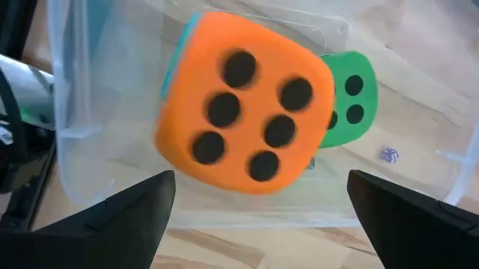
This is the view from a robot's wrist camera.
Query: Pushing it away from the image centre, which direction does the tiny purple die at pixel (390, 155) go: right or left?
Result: Right.
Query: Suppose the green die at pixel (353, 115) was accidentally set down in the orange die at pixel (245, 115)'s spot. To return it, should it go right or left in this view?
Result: Right.
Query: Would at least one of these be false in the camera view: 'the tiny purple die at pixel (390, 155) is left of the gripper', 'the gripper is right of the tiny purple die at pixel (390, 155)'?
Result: Yes.
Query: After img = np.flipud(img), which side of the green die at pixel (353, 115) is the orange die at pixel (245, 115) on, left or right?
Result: Left.
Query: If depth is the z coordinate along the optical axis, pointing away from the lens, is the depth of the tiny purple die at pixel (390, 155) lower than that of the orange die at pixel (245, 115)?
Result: No.
